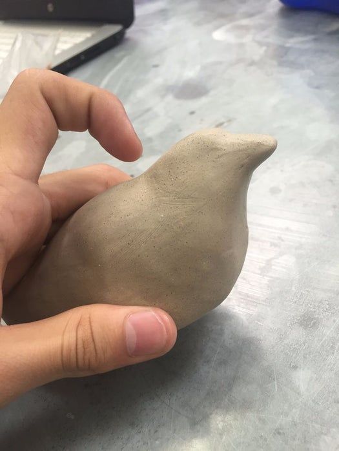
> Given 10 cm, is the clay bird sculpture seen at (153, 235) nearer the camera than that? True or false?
false
